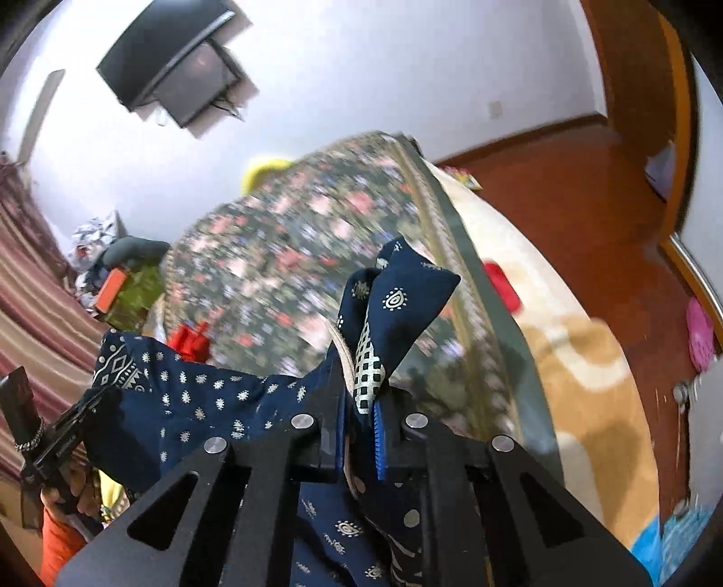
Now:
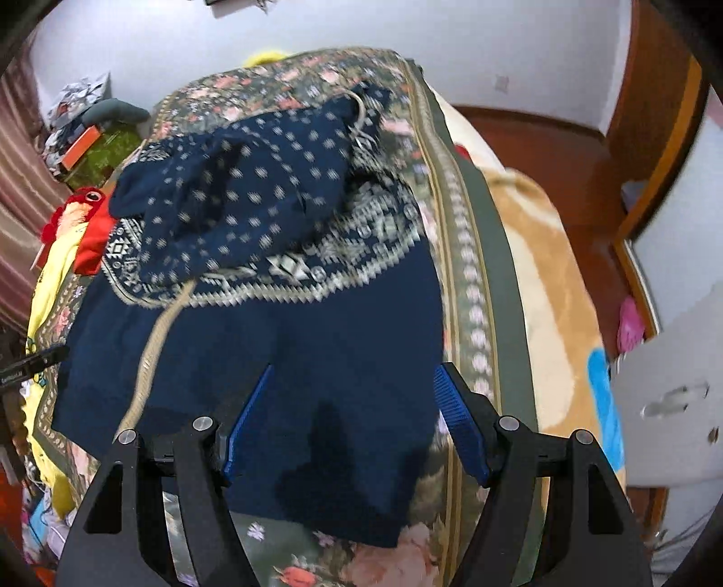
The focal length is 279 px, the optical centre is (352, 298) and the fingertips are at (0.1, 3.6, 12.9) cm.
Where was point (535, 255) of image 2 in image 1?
[594, 462]
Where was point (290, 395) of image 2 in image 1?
out of view
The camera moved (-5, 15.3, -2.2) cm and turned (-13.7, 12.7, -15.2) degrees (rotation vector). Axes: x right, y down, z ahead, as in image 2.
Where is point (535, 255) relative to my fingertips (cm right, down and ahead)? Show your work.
Match in image 1: (594, 462)
Lens distortion: too large to triangulate
Depth by eye ≈ 20.8 cm
Right of the camera ≈ 16.3 cm
Down from the camera ≈ -3.8 cm
Offset = (right, down, depth) - fingertips = (16.3, -3.8, 20.8) - (0.1, 3.6, 12.9) = (16.2, -7.4, 7.9) cm
Would the fingertips close on that exact spot? no
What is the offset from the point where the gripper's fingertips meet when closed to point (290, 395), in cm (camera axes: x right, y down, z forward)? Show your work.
Match in image 1: out of view, so can't triangulate
Depth by eye ≈ 16.3 cm
Right of the camera ≈ -3.9 cm
Down from the camera ≈ 6.1 cm
Offset = (right, down, depth) - fingertips = (-3.9, 6.1, 16.3) - (0.1, 3.6, 12.9) = (-4.0, 2.5, 3.4) cm
Would the fingertips close on that exact spot? no
